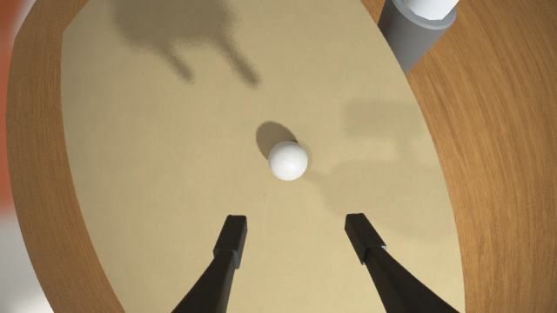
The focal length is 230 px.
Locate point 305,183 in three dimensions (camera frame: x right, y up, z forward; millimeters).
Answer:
(30, -30, 253)

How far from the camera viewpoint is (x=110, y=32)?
324 millimetres

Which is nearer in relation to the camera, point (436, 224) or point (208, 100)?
point (436, 224)

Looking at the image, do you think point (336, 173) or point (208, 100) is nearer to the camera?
point (336, 173)

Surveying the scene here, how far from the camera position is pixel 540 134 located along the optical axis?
0.67 meters

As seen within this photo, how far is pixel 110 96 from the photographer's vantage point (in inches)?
12.62

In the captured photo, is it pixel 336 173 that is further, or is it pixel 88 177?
pixel 88 177

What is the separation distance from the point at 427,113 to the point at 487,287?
1017mm

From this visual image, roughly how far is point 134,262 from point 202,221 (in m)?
0.18

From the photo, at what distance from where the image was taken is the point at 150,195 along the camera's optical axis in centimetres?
30.2

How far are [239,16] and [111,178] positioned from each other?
0.32 m

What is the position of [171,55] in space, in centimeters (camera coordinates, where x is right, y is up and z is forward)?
(-15.1, 14.4, 28.9)

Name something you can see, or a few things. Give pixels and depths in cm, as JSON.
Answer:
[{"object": "ball", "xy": [287, 160], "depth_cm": 21.7}]

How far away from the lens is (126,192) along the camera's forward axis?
0.32 meters

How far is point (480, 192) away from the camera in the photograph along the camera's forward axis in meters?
0.79

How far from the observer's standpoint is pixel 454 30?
2.567ft

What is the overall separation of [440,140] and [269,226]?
2.999 feet

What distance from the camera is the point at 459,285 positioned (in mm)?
211
